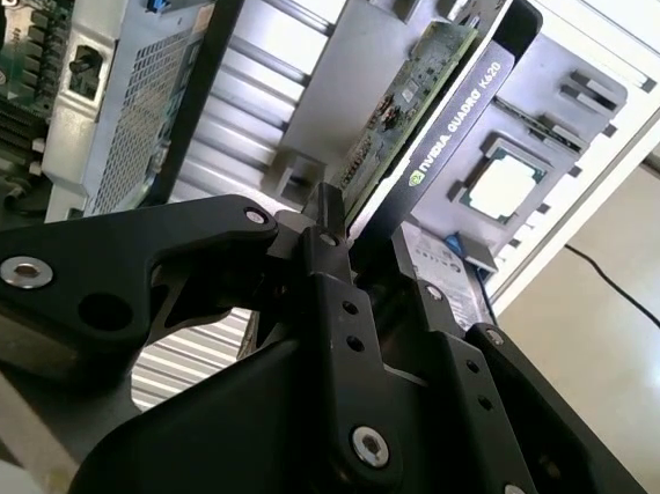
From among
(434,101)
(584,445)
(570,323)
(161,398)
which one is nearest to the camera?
(584,445)

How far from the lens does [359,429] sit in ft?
0.208

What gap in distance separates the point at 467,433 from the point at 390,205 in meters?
0.071

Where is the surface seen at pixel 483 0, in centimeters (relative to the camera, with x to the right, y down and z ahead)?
(4.1, -6.7, 12.1)

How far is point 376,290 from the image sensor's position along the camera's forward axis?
0.131 metres

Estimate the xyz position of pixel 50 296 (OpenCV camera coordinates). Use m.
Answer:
(-0.039, 0.007, 0.064)

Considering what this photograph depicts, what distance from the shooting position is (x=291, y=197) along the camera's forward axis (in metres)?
0.347

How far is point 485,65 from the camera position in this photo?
115mm

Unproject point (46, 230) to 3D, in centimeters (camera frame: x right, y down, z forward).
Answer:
(-4.5, -0.3, 7.3)

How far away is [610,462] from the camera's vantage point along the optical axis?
84 millimetres

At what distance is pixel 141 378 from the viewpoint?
515mm

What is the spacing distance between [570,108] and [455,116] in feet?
0.901

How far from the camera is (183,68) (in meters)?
0.295

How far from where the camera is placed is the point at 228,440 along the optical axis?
62mm

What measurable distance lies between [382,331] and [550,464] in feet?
0.160

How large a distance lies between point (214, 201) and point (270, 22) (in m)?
0.261

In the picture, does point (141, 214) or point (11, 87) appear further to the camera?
point (11, 87)

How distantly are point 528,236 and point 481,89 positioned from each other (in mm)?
326

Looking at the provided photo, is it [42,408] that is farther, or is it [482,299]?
[482,299]

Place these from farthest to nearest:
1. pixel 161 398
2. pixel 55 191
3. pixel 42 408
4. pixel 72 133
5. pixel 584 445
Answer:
pixel 161 398, pixel 55 191, pixel 72 133, pixel 584 445, pixel 42 408

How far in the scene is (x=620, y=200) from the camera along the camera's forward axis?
1322 millimetres

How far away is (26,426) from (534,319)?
1.699 m
